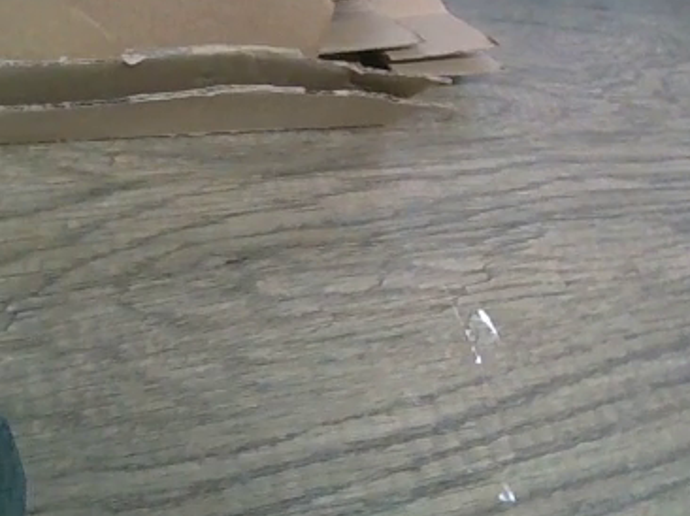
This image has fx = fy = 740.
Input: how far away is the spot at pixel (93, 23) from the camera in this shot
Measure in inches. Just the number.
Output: 9.3
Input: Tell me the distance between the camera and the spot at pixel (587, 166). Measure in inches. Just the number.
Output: 13.6
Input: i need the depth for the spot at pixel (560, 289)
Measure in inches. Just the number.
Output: 11.6
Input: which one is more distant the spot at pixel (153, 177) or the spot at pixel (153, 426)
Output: spot at pixel (153, 177)
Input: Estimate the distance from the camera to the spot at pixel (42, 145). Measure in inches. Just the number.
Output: 10.8
